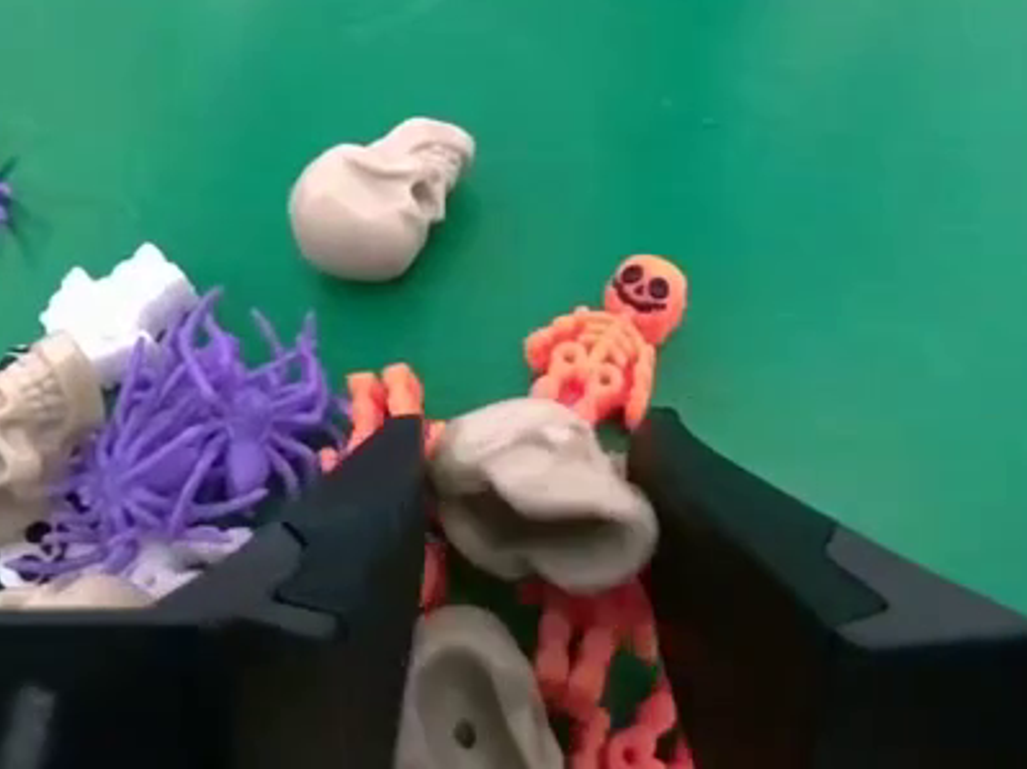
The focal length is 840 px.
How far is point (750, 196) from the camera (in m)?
0.148
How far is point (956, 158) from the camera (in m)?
0.150
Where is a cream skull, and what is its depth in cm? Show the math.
Position in the image: (539, 495)
Edges: (455, 420), (617, 582)
Size in pixels = √((617 - 455)² + (582 - 420)²) = 229 px
Physical size ≈ 2.7 cm
Depth = focal length · physical size / size in pixels = 840 · 2.7 / 229 = 9.9 cm
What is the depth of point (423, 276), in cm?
14.5
